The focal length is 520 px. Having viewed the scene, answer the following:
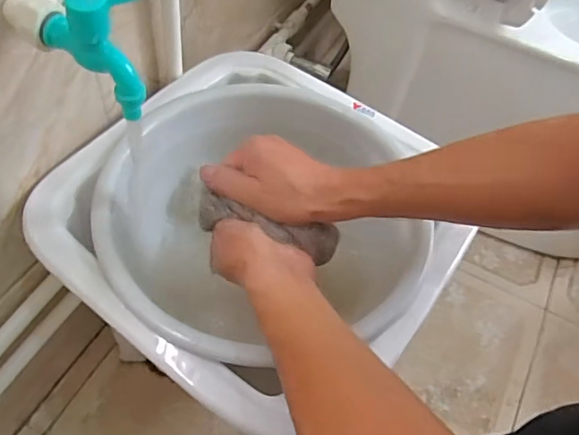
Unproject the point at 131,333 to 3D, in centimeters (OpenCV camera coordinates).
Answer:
(-14.1, 10.4, 46.0)

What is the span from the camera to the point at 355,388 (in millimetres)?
325

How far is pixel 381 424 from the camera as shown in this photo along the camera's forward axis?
303mm

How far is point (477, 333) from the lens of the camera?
923 millimetres

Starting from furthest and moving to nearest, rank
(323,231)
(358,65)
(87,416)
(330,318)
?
(358,65) → (87,416) → (323,231) → (330,318)

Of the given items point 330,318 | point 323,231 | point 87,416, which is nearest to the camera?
point 330,318

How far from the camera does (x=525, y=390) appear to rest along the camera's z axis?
2.887 ft

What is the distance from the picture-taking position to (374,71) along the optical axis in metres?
0.870

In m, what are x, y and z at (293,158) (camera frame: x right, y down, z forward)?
(0.003, -0.051, 0.463)

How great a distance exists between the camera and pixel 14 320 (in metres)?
0.582

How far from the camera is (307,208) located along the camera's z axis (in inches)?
18.04

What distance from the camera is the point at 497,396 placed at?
2.835 feet

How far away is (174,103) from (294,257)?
0.273 meters

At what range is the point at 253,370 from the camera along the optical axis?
45.1 centimetres

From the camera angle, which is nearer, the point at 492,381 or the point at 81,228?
the point at 81,228

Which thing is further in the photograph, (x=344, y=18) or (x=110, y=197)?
(x=344, y=18)

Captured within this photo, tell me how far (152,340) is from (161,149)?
0.249 m

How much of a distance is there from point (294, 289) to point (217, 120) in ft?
1.004

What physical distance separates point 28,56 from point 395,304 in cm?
39.5

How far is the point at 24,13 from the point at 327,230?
308 mm

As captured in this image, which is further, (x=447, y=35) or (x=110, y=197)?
(x=447, y=35)

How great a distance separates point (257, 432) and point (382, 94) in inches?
25.05

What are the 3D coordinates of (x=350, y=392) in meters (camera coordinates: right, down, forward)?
(0.036, 0.106, 0.322)
